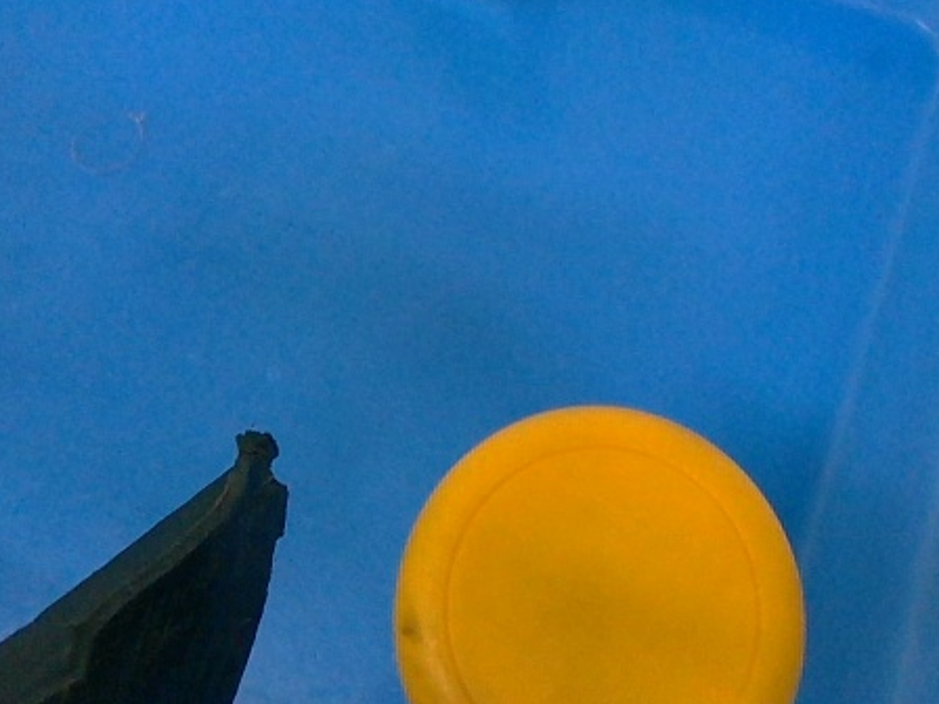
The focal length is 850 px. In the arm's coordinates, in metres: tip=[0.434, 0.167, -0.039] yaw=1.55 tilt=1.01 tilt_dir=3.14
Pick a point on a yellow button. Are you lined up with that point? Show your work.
Yellow button: at (600, 594)
Where the gripper would land if lowered straight down: (618, 487)
Offset right in the image ≈ -0.003 m
Offset up in the image ≈ -0.015 m
Image right, in the arm's axes = (cos(yaw), sin(yaw)) = (cos(1.55), sin(1.55)) = (0.021, 1.000)
Image up, in the arm's axes = (-sin(yaw), cos(yaw)) = (-1.000, 0.021)
Move = offset right × image right + offset up × image up = -0.003 × (0.021, 1.000) + (-0.015) × (-1.000, 0.021) = (0.015, -0.003) m
New position = tip + move = (0.434, 0.167) + (0.015, -0.003) = (0.449, 0.164) m
Length of the move = √(0.015² + (-0.003)²) = 0.015 m
Lined up (within 0.02 m)? 0.015 < 0.02, so yes
